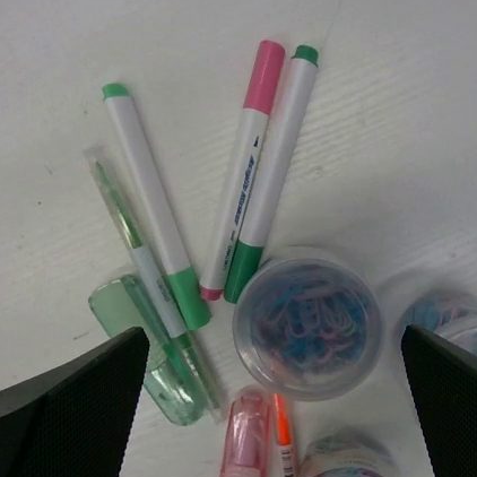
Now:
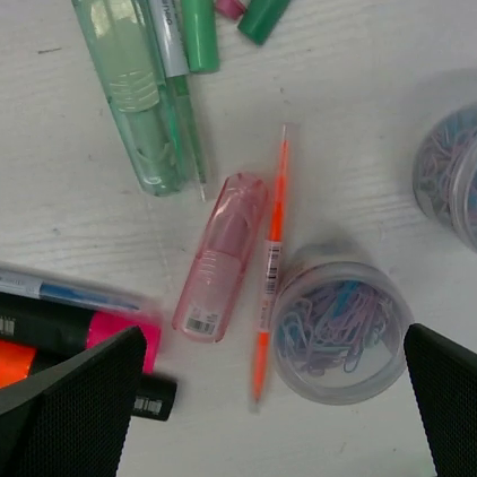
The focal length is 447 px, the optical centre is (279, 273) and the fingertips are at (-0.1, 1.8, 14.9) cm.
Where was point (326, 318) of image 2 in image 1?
out of view
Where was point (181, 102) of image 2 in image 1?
[186, 353]
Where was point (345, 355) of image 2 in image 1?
out of view
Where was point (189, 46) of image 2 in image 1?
[183, 314]
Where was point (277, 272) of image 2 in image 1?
[293, 470]
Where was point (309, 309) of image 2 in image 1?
out of view
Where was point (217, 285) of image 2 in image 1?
out of view
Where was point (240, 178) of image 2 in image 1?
[243, 402]
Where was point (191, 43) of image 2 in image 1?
[184, 312]
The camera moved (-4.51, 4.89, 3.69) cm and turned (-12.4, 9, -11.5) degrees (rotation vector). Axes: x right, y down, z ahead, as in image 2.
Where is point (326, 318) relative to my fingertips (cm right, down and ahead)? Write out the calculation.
Same point in image 1: out of view, so can't triangulate
Estimated depth ≈ 18.4 cm
Right of the camera = (x − centre x) × depth ÷ focal length = (326 − 279) × 18.4 ÷ 447 = 1.9 cm
Down from the camera = (y − centre y) × depth ÷ focal length = (318 − 273) × 18.4 ÷ 447 = 1.9 cm
From the fingertips = (right, down, depth) − fingertips = (1.9, 1.9, 18.4) − (-0.1, 1.8, 14.9) = (2.0, 0.1, 3.5) cm
Between the fingers? no
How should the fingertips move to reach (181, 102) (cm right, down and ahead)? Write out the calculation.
Same point in image 1: (186, 353)
Lens distortion: small
Without the rotation = (186, 353) rotated by (12.4, -9, 11.5) degrees = (106, 229)
Shift in y = 229 − 102 = 127 px
Pixels from centre = 229 − 273 = -44 px
Depth = (focal length × move down − pixels from centre × move ahead) ÷ shift = (447 × 4.89 − (-44) × 3.69) ÷ 127 = (2185.83 − (-162.36)) ÷ 127 = 2348.19 ÷ 127 = 18.5 cm
Right of the camera = (x − centre x) × depth ÷ focal length = (181 − 279) × 18.5 ÷ 447 = -4.1 cm
Down from the camera = (y − centre y) × depth ÷ focal length = (102 − 273) × 18.5 ÷ 447 = -7.1 cm
From the fingertips = (right, down, depth) − fingertips = (-4.1, -7.1, 18.5) − (-0.1, 1.8, 14.9) = (-4.0, -8.9, 3.6) cm
Between the fingers? no
